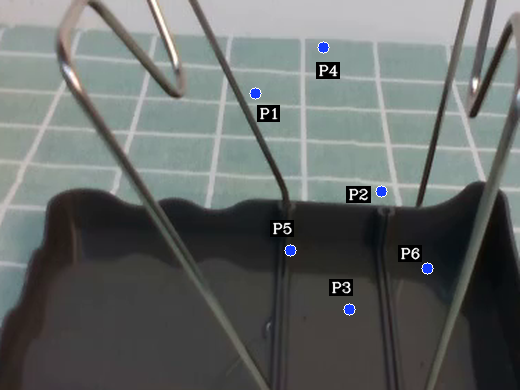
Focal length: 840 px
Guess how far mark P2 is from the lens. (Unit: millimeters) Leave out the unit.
452
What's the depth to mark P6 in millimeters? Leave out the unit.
402
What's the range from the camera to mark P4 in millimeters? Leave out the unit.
589
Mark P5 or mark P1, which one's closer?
mark P5
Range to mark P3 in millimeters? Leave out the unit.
377
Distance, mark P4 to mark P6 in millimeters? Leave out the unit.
234
